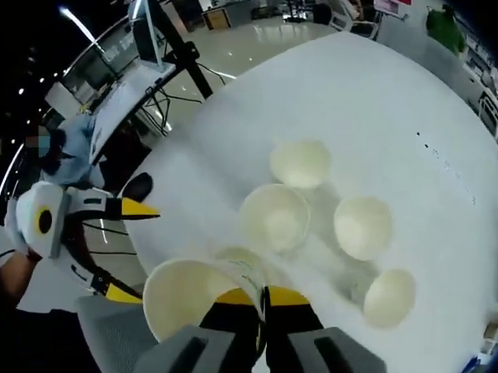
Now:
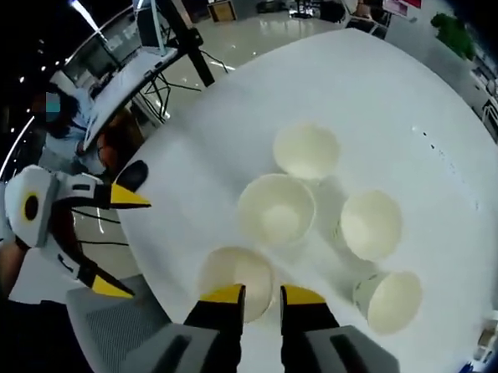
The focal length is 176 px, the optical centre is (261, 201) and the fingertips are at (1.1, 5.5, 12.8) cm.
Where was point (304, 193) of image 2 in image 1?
[299, 201]
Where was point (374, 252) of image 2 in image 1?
[368, 253]
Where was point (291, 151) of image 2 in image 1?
[287, 164]
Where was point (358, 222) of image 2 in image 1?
[350, 225]
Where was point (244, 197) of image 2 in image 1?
[244, 206]
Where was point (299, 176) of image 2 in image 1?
[294, 186]
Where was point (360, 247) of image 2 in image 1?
[354, 249]
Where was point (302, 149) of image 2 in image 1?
[297, 161]
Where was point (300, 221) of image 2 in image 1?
[296, 226]
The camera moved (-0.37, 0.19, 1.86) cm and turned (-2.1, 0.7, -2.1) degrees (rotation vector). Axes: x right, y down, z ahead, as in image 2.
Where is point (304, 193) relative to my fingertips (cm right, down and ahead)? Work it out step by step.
Same point in image 1: (299, 201)
Lens distortion: small
Without the rotation = (299, 201) rotated by (2.1, -0.7, 2.1) degrees = (297, 196)
Shift in x = 297 − 304 = -7 px, too small to triangulate
Estimated depth ≈ 16.8 cm
Right of the camera = (x − centre x) × depth / focal length = (304 − 261) × 16.8 / 176 = 4.1 cm
Down from the camera = (y − centre y) × depth / focal length = (193 − 201) × 16.8 / 176 = -0.8 cm
Offset = (right, down, depth) − fingertips = (4.1, -0.8, 16.8) − (1.1, 5.5, 12.8) = (3.0, -6.3, 4.0) cm
Between the fingers? no
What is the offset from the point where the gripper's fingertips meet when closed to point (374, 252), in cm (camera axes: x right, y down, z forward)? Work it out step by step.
Same point in image 1: (368, 253)
Lens distortion: too large to triangulate
Estimated depth ≈ 13.6 cm
Right of the camera ≈ 10.7 cm
Down from the camera ≈ 4.9 cm
Offset = (right, down, depth) − fingertips = (10.7, 4.9, 13.6) − (1.1, 5.5, 12.8) = (9.6, -0.6, 0.8) cm
Between the fingers? no
